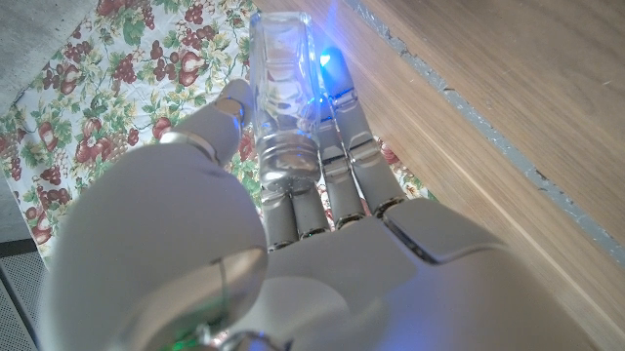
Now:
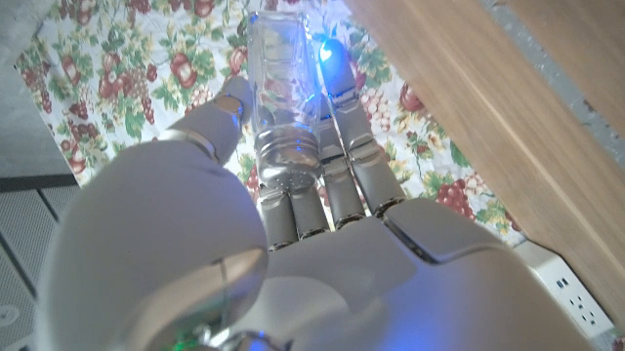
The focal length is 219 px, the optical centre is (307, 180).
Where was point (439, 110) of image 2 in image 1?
[412, 163]
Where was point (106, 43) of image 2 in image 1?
[89, 110]
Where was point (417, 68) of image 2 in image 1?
[388, 129]
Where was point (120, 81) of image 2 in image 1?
[99, 145]
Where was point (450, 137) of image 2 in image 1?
[427, 188]
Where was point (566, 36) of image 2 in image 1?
[509, 119]
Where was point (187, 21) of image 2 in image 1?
[172, 89]
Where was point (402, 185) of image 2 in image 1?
hidden
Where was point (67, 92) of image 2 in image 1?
[41, 157]
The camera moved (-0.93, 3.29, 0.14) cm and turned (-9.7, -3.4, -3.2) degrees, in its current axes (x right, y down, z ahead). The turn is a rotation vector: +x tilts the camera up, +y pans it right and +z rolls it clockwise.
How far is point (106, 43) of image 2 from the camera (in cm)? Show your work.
Same point in image 1: (89, 110)
Lens distortion: small, but non-square pixels can throw off triangulation
Estimated depth ≈ 63.5 cm
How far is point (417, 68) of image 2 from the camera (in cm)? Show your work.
Same point in image 1: (388, 129)
Lens distortion: small, but non-square pixels can throw off triangulation
Estimated depth ≈ 38.7 cm
